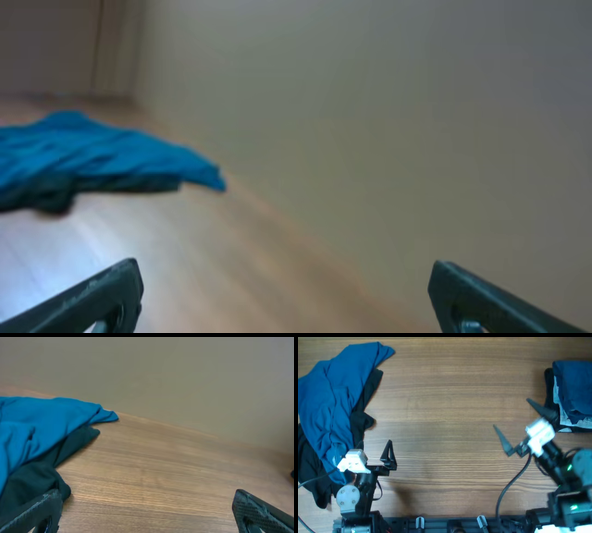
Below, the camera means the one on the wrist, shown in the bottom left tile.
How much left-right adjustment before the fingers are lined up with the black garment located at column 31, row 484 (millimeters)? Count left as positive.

+158

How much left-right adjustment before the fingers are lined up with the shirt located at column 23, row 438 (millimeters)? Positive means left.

+217

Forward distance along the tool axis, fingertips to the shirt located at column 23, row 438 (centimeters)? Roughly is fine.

20

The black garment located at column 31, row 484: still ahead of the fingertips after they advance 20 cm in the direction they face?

No

